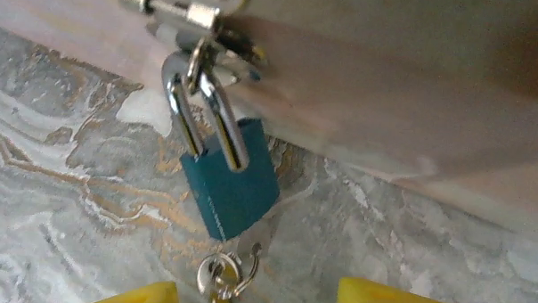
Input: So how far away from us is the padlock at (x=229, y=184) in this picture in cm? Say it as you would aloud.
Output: nine centimetres
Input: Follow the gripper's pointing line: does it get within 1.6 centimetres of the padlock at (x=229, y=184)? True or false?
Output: false
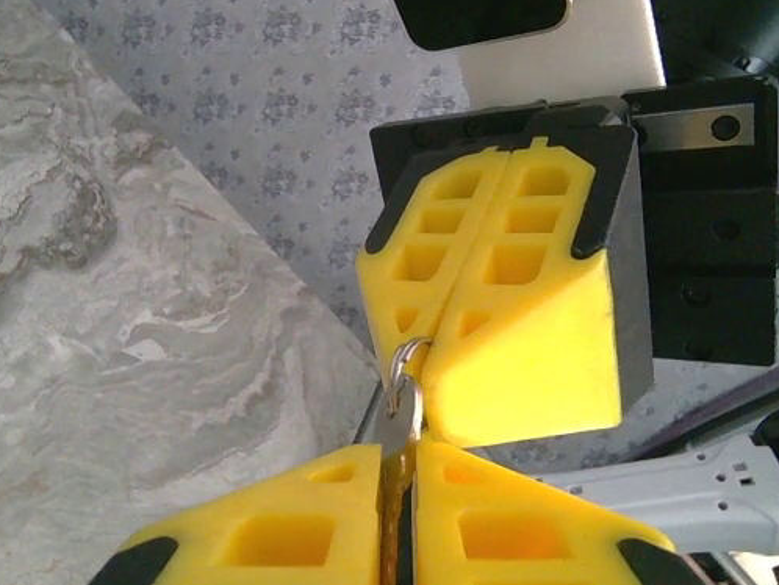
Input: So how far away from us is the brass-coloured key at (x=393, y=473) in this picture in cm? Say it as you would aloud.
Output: nine centimetres
